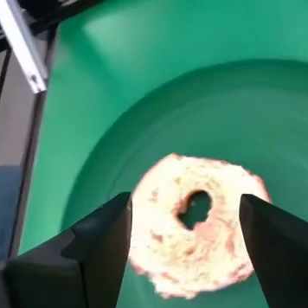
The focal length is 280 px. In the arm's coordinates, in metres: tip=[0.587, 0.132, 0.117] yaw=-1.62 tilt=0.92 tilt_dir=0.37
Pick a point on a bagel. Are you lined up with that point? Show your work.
Bagel: at (194, 227)
Going straight down, the gripper lands at: (235, 236)
Offset right in the picture ≈ -0.025 m
Offset up in the picture ≈ 0.008 m
Picture right, in the arm's axes = (cos(yaw), sin(yaw)) = (cos(-1.62), sin(-1.62)) = (-0.049, -0.999)
Picture up, in the arm's axes = (-sin(yaw), cos(yaw)) = (0.999, -0.049)
Move = offset right · picture right + offset up · picture up = -0.025 · (-0.049, -0.999) + 0.008 · (0.999, -0.049) = (0.009, 0.025) m
Goal = tip + move = (0.587, 0.132) + (0.009, 0.025) = (0.596, 0.157) m
Length of the move = √(0.009² + 0.025²) = 0.027 m
Lined up (within 0.02 m)? 0.027 ≥ 0.02, so no
